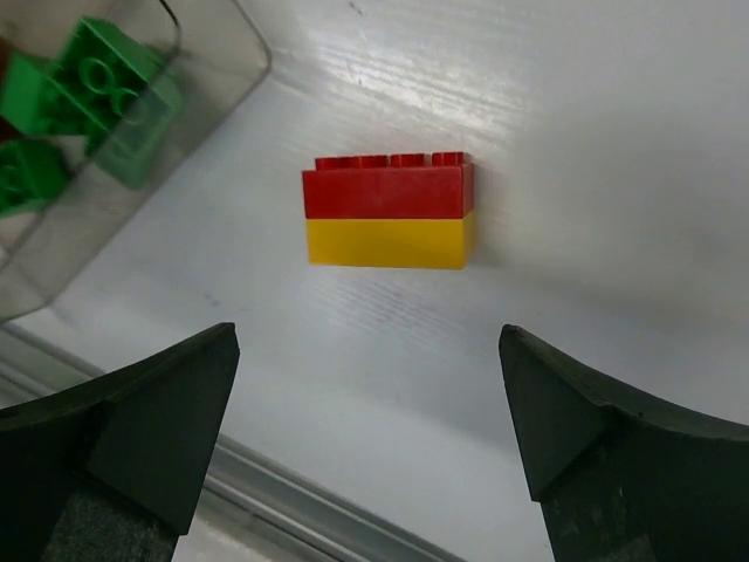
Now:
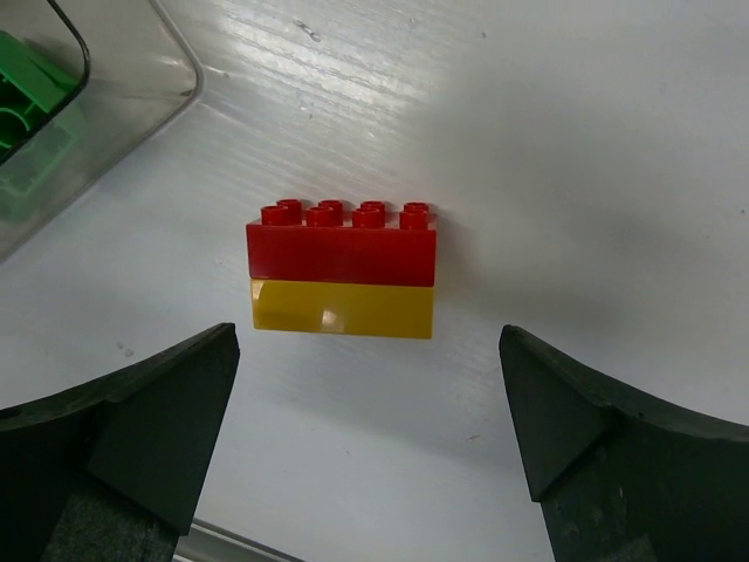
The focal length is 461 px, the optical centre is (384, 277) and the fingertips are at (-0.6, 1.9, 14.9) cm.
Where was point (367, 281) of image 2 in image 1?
[403, 216]
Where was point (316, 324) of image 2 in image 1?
[360, 258]
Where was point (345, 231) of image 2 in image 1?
[384, 171]
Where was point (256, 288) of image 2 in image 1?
[311, 227]
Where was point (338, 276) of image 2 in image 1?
[378, 213]
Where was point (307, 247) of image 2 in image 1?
[351, 187]
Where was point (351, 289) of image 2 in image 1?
[389, 224]
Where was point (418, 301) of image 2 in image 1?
[449, 232]
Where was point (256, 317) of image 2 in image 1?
[311, 254]
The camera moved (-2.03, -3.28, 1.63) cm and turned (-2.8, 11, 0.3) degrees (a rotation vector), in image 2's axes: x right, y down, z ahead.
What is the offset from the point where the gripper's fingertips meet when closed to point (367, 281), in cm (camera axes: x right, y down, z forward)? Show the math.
Same point in image 1: (403, 216)
Lens distortion: small
With the camera's turn undone = (403, 216) rotated by (2.8, -11, -0.3) degrees = (313, 192)
Disparity in y = 192 - 281 = -89 px
Pixels from centre = 192 - 277 = -85 px
Depth = (focal length * move down - pixels from centre * move ahead) / disparity = (461 * (-3.28) - (-85) * 1.63) / (-89) = (-1512.08 - (-138.55)) / (-89) = -1373.53 / (-89) = 15.4 cm
Right of the camera = (x - centre x) * depth / focal length = (367 - 384) * 15.4 / 461 = -0.6 cm
Down from the camera = (y - centre y) * depth / focal length = (281 - 277) * 15.4 / 461 = 0.1 cm
Offset = (right, down, depth) - fingertips = (-0.6, 0.1, 15.4) - (-0.6, 1.9, 14.9) = (0.0, -1.8, 0.5) cm
If I closed now, would that point be between the fingertips? no
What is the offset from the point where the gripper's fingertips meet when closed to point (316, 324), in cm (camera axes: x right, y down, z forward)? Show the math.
Same point in image 1: (360, 258)
Lens distortion: small
With the camera's turn undone = (360, 258) rotated by (2.8, -11, -0.3) degrees = (269, 235)
Disparity in y = 235 - 324 = -89 px
Pixels from centre = 235 - 277 = -42 px
Depth = (focal length * move down - pixels from centre * move ahead) / disparity = (461 * (-3.28) - (-42) * 1.63) / (-89) = (-1512.08 - (-68.46)) / (-89) = -1443.62 / (-89) = 16.2 cm
Right of the camera = (x - centre x) * depth / focal length = (316 - 384) * 16.2 / 461 = -2.4 cm
Down from the camera = (y - centre y) * depth / focal length = (324 - 277) * 16.2 / 461 = 1.7 cm
Offset = (right, down, depth) - fingertips = (-2.4, 1.7, 16.2) - (-0.6, 1.9, 14.9) = (-1.8, -0.2, 1.3) cm
If I closed now, would that point be between the fingertips? maybe
